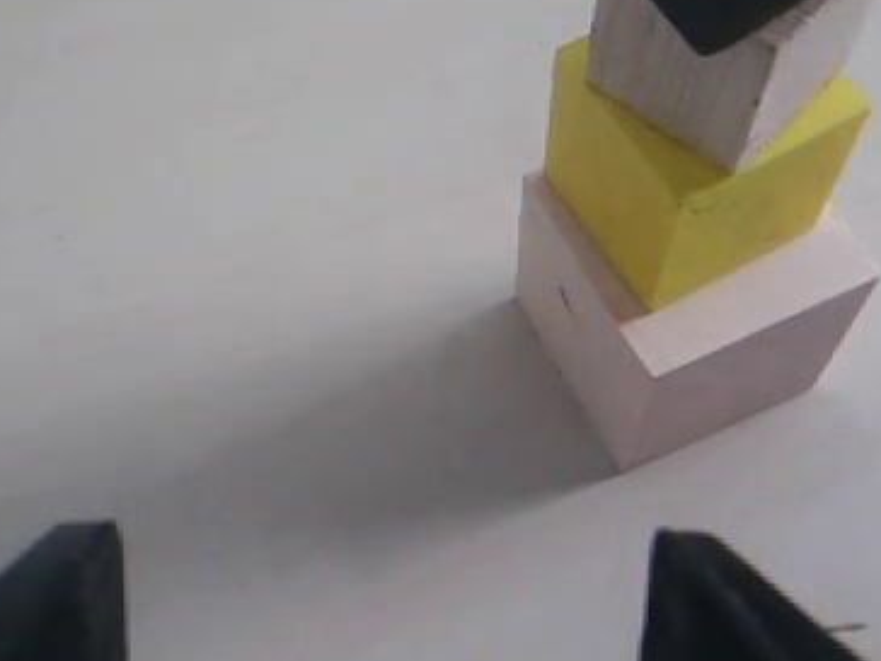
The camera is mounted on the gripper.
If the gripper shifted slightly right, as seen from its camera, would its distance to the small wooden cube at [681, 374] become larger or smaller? smaller
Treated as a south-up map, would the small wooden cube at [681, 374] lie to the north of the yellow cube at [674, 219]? yes
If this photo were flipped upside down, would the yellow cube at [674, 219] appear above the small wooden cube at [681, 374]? no
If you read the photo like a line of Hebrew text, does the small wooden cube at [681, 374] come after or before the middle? before
